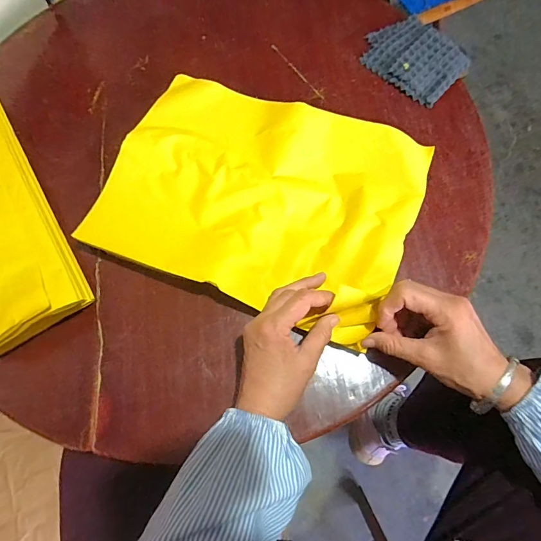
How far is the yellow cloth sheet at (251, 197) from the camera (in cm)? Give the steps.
Opposite edges: (124, 140), (404, 252)
Actual size ≈ 34.9 cm
Size in pixels = √((404 - 124)² + (252 - 140)²) = 302 px
Focal length ≈ 370 px
Depth = focal length × actual size / size in pixels = 370 × 34.9 / 302 = 42.8 cm
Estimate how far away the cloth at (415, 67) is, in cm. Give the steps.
Opposite edges: (370, 32), (449, 88)
Actual size ≈ 13.9 cm
Size in pixels = √((449 - 370)² + (88 - 32)²) = 97 px
Depth = focal length × actual size / size in pixels = 370 × 13.9 / 97 = 53.0 cm
